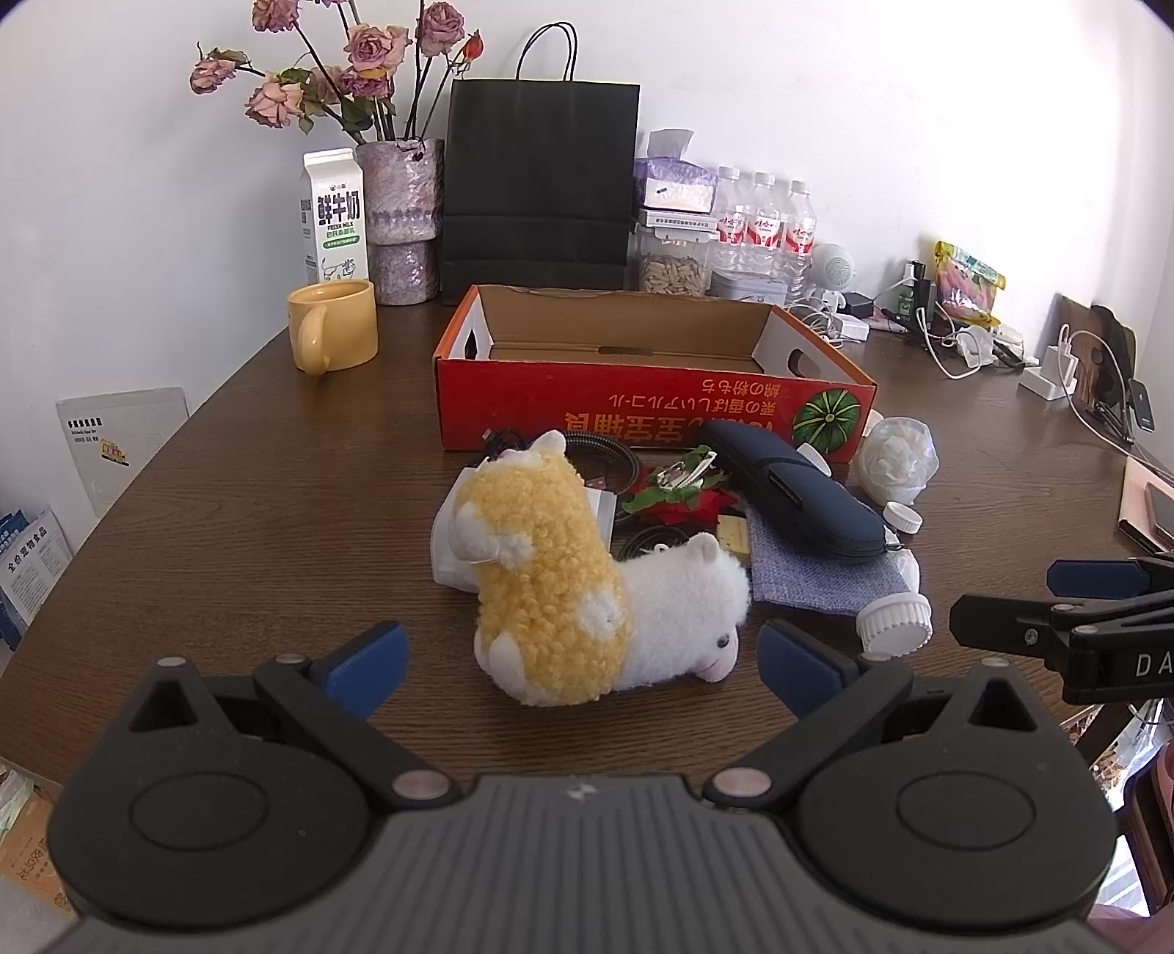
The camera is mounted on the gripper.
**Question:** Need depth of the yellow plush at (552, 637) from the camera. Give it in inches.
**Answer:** 7.5 in.

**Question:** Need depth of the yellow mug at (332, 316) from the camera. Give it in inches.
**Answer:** 18.8 in.

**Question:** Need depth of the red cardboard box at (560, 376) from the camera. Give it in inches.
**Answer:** 14.1 in.

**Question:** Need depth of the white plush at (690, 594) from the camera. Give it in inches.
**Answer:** 8.6 in.

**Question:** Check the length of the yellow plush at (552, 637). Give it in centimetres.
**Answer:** 9.9 cm.

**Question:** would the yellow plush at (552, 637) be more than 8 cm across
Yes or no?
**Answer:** No.

